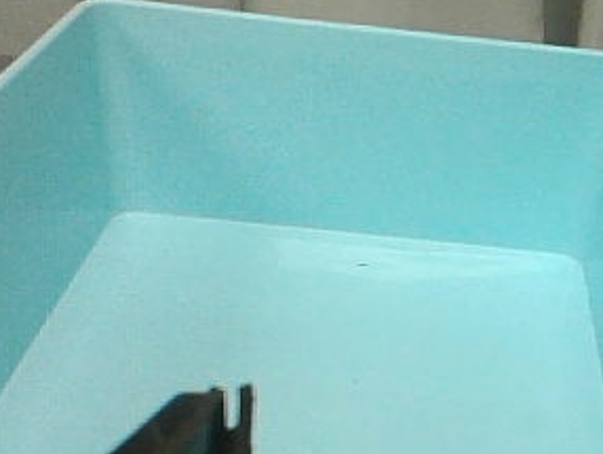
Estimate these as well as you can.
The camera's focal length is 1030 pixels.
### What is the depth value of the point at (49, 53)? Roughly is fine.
40 cm

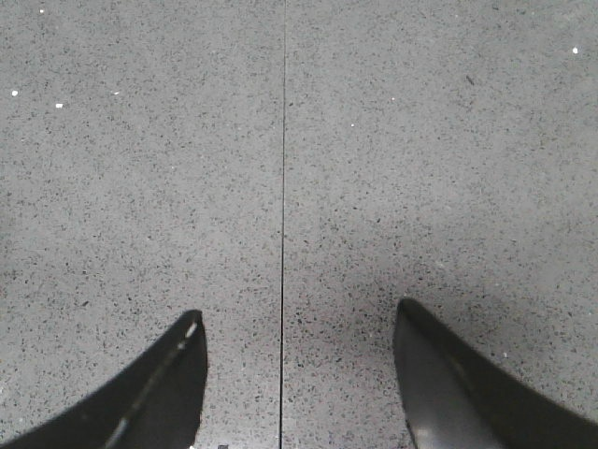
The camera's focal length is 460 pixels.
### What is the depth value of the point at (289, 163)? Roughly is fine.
40 cm

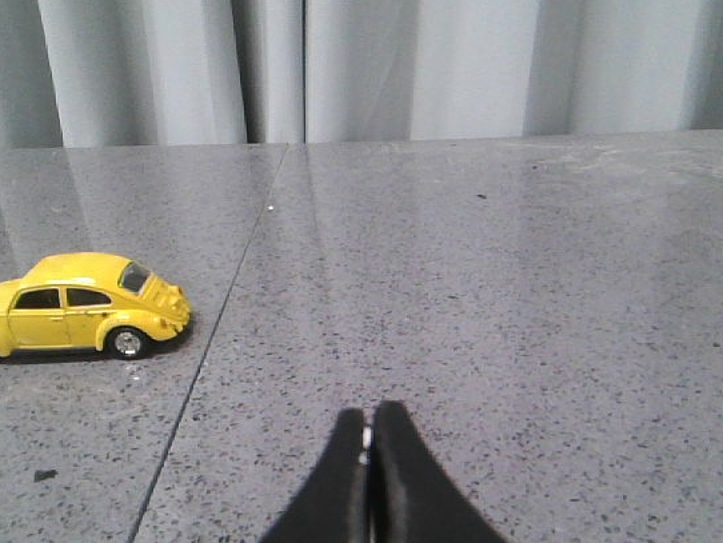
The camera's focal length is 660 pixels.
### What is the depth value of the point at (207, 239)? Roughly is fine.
44 cm

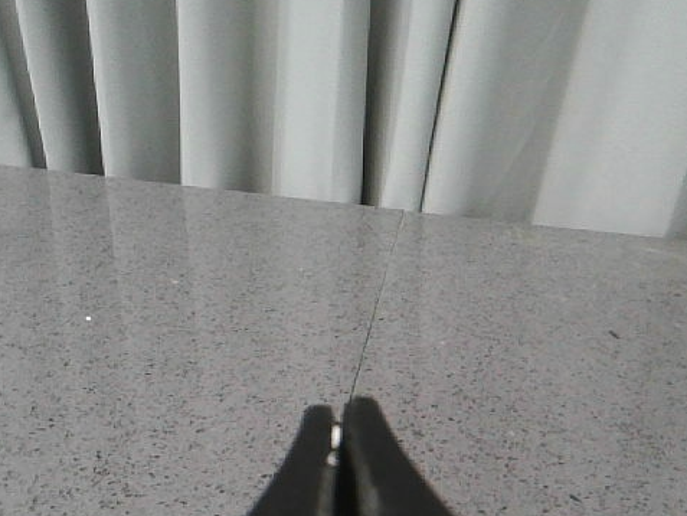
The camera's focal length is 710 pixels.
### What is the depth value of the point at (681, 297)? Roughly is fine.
56 cm

